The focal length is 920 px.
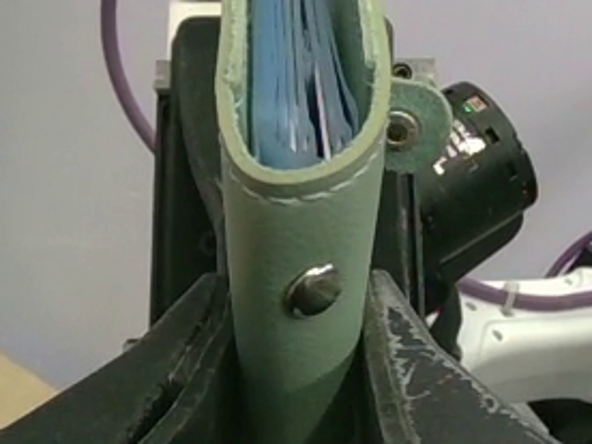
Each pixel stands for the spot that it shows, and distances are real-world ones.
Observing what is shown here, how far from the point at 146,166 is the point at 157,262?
53.9 cm

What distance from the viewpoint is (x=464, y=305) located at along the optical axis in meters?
0.436

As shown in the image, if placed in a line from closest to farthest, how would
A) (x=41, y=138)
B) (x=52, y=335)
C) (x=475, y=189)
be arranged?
1. (x=475, y=189)
2. (x=41, y=138)
3. (x=52, y=335)

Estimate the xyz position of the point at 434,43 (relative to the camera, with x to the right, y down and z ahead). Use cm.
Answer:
(11.7, -15.0, 76.5)

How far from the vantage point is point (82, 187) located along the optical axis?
79.6cm

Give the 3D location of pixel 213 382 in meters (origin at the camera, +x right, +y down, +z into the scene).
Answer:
(-0.009, 0.017, 0.104)

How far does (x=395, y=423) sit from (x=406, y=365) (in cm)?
1.5

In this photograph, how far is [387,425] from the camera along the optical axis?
0.285 ft

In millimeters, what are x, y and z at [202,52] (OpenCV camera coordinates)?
(-24, -45, 240)

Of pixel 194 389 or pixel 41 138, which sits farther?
pixel 41 138

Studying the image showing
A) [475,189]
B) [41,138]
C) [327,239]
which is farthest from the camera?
[41,138]

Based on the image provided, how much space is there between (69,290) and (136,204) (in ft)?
0.337

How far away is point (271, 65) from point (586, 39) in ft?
2.331

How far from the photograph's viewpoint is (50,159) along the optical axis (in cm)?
79.0

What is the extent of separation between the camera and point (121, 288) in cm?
82.8

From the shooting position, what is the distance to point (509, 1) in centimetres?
74.9

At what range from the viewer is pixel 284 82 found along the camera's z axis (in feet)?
0.355

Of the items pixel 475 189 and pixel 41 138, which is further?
pixel 41 138

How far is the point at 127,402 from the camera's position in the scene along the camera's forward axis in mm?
91

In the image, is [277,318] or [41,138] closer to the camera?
[277,318]

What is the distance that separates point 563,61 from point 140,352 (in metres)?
0.722

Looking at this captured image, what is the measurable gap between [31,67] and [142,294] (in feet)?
0.715

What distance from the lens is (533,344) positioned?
44.7cm
